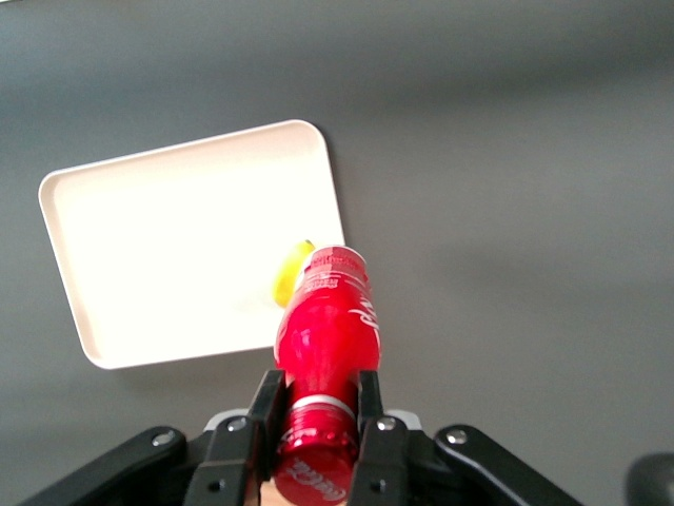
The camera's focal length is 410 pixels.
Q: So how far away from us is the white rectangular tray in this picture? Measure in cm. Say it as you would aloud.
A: Fifty centimetres
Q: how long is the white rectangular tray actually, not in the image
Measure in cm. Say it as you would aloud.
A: Thirty-seven centimetres
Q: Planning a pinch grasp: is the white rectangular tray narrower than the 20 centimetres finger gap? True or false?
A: False
